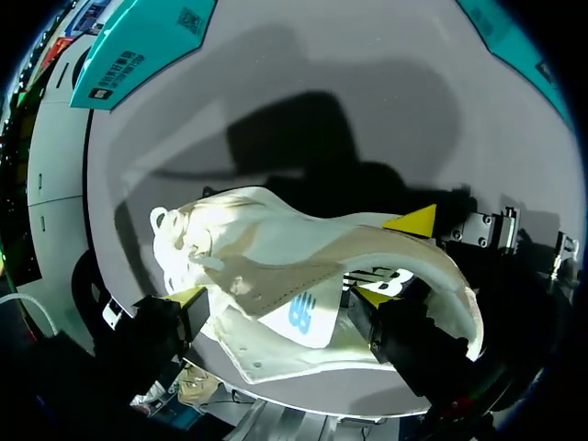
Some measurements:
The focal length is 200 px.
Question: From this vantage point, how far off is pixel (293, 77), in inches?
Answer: 6.0 in

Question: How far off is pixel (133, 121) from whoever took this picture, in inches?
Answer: 9.7 in

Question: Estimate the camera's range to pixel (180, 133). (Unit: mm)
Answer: 207 mm

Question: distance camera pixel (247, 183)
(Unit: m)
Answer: 0.188 m

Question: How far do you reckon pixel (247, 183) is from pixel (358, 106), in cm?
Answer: 12.8 cm

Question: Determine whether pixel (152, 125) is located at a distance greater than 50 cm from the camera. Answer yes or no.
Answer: no

